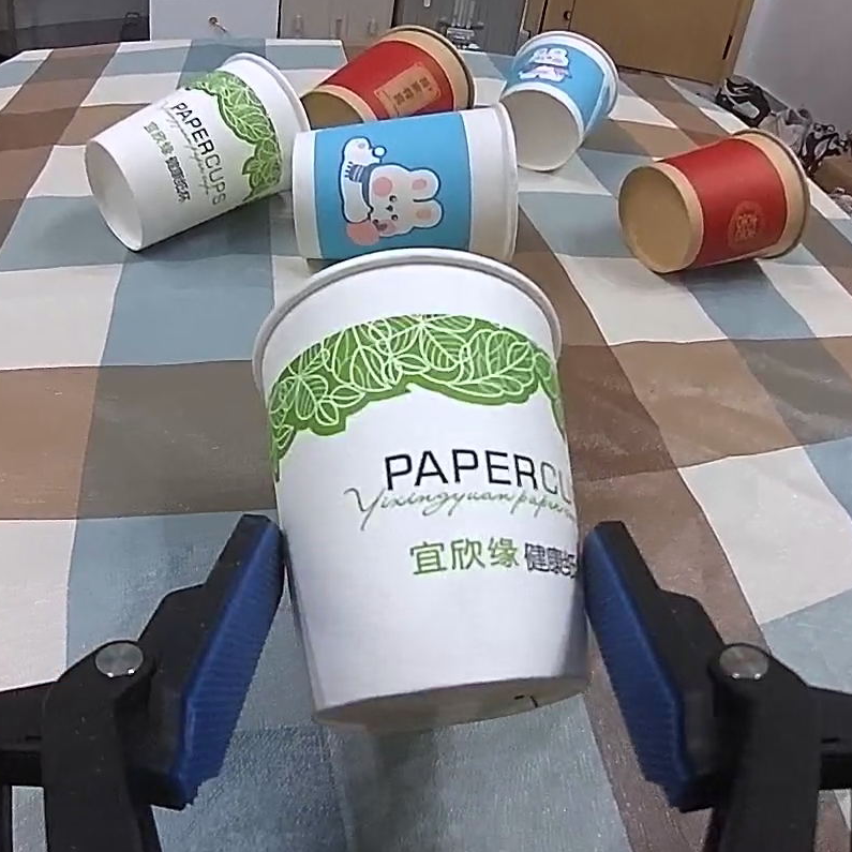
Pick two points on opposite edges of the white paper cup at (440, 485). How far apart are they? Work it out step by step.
Real size ≈ 5.3 cm
Edge pixels: (276, 504), (570, 471)
Size in pixels = √((570 − 276)² + (504 − 471)²) = 296 px
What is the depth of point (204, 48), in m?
0.471
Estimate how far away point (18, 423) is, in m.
0.184
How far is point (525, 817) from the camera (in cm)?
12.7
